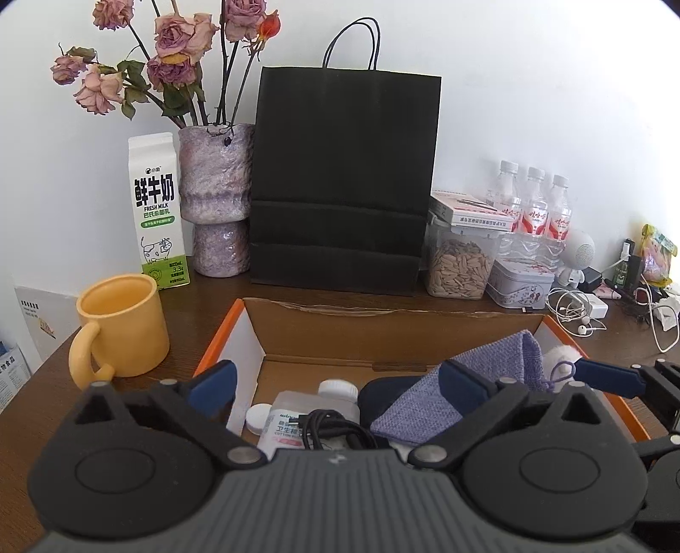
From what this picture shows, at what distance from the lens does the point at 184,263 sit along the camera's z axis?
0.445 m

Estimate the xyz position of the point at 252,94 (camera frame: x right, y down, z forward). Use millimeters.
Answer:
(-146, -322, 455)

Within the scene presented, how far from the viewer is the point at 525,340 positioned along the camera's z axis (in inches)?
6.35

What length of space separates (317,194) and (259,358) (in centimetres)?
24.3

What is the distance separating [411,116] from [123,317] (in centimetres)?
41.3

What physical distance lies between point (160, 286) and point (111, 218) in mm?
303

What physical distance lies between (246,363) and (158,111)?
20.37 inches

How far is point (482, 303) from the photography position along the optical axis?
0.472 m

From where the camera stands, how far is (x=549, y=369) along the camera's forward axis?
207 millimetres

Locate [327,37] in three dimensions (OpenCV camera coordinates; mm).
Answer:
(-18, -415, 415)

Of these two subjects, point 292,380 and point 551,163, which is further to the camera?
point 551,163

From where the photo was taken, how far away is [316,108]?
1.270 feet

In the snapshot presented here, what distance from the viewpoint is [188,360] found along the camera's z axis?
30.6 centimetres

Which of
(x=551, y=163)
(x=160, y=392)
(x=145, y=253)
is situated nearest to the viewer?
(x=160, y=392)

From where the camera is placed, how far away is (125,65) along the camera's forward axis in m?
0.302

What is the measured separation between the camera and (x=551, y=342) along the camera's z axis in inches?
10.95

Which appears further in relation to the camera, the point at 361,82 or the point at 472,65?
the point at 472,65

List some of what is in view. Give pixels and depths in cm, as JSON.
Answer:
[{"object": "open cardboard box", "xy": [383, 330], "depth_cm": 30.4}, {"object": "yellow mug", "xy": [123, 323], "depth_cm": 24.4}, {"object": "cotton swab box", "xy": [289, 421], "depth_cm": 19.6}, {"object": "tin", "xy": [519, 281], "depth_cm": 44.4}, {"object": "black paper bag", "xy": [344, 179], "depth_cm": 42.2}, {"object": "seed jar", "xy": [463, 264], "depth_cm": 45.3}]
